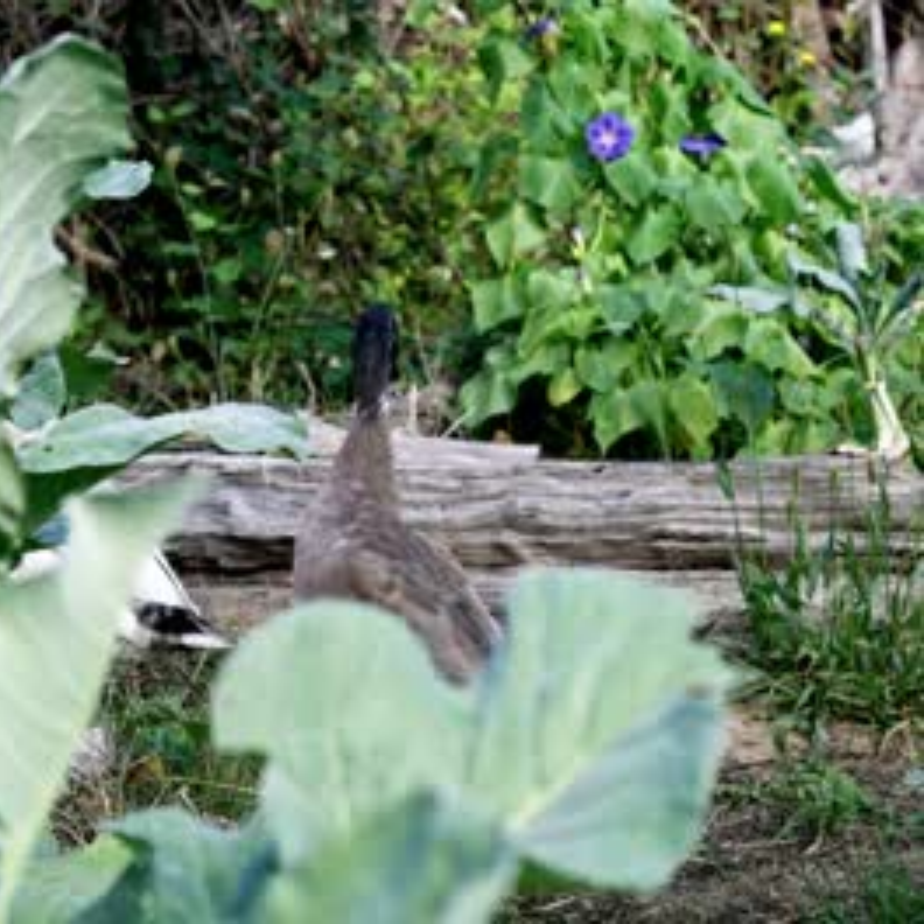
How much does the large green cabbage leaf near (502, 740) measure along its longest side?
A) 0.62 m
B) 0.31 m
B) 0.31 m
